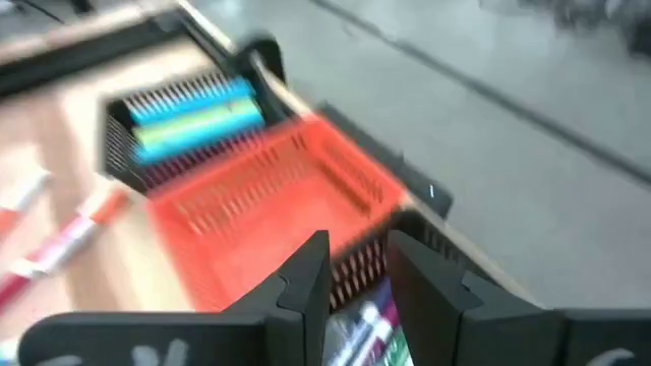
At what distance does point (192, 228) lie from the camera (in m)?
0.262

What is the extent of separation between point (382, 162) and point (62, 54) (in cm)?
62.2

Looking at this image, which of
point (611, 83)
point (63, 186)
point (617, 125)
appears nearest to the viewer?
point (63, 186)

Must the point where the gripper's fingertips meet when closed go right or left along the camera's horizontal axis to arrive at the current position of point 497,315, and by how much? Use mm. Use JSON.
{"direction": "right", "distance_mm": 17}

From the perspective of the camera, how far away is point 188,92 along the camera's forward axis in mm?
345

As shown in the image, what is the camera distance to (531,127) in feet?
5.101

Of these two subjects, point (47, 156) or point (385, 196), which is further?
point (47, 156)

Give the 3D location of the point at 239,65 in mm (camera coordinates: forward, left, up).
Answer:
(350, 92, 127)

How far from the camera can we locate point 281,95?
398 mm

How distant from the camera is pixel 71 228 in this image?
0.282 metres

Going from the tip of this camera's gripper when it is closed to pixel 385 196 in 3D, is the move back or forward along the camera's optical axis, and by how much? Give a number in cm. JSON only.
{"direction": "forward", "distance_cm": 13.9}

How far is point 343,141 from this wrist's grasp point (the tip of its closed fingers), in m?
0.163

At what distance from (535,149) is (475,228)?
0.539 m

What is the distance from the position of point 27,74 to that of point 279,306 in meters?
0.546

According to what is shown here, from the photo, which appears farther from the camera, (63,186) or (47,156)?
(47,156)

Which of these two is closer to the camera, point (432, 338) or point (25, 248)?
point (432, 338)

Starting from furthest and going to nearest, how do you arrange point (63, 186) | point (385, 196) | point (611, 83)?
1. point (611, 83)
2. point (63, 186)
3. point (385, 196)

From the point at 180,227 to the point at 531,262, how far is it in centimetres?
124.6

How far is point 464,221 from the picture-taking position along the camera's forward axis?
49.59 inches

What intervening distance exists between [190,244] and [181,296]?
39 millimetres

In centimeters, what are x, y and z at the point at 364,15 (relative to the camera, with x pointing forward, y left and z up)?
(230.1, -26.8, 118.3)

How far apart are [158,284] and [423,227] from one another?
0.669 feet

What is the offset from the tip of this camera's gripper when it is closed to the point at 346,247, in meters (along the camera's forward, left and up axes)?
(0.097, -0.002, -0.021)

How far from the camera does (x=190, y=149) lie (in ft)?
0.940

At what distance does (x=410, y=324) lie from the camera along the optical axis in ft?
0.277

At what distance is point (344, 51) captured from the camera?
2.026 m

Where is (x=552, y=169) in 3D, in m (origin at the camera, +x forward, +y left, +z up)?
(1.395, -0.964, 0.066)
